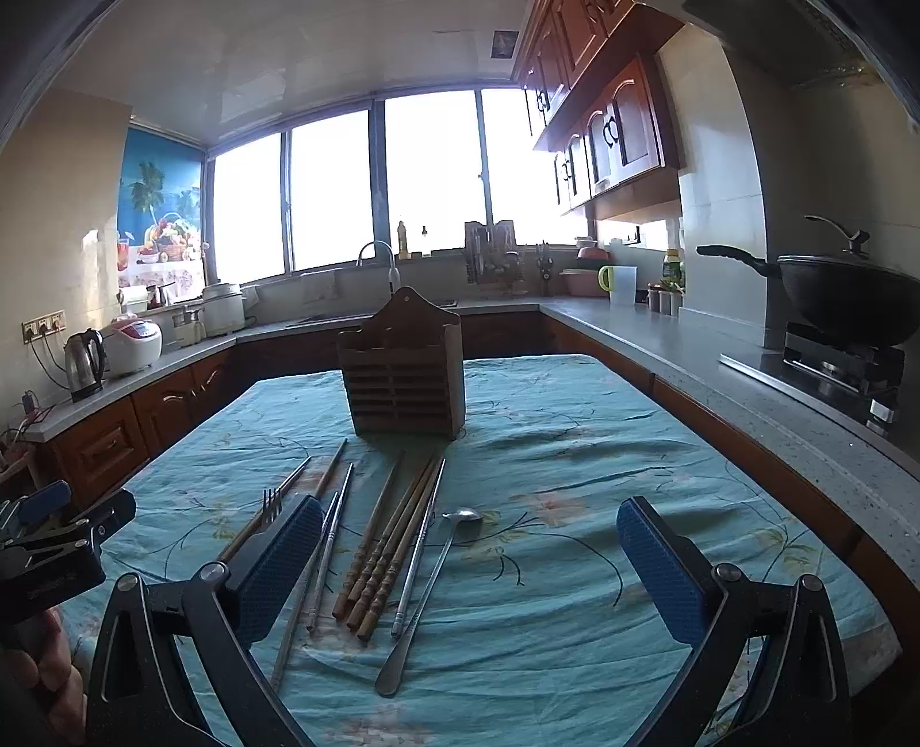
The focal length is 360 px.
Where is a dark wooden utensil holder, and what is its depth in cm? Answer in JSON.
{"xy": [403, 377], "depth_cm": 41.8}
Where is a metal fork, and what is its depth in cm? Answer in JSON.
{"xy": [272, 503], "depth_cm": 30.6}
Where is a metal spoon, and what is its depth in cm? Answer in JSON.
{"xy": [429, 586], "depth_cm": 21.3}
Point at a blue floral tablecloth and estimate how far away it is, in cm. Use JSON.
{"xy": [575, 460], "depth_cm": 35.6}
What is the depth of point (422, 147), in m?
1.816
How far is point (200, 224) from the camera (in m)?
1.776
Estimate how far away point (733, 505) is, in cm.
23.6
